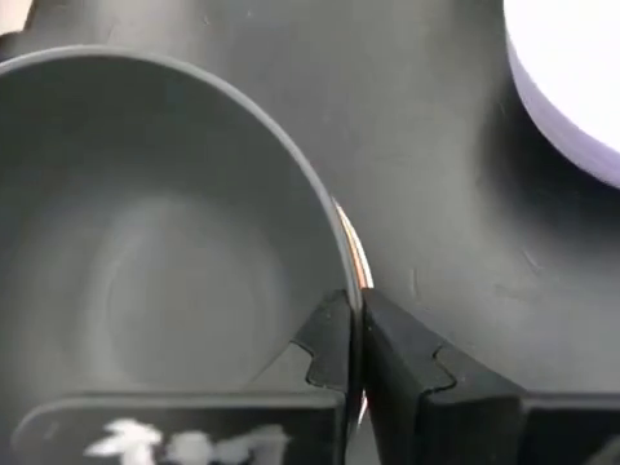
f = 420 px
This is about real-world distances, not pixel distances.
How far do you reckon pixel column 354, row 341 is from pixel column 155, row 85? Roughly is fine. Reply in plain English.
My estimate is 9 centimetres.
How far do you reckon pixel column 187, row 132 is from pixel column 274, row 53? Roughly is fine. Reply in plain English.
My estimate is 14 centimetres.
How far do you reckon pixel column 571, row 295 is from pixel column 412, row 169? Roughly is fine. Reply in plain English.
My estimate is 9 centimetres.
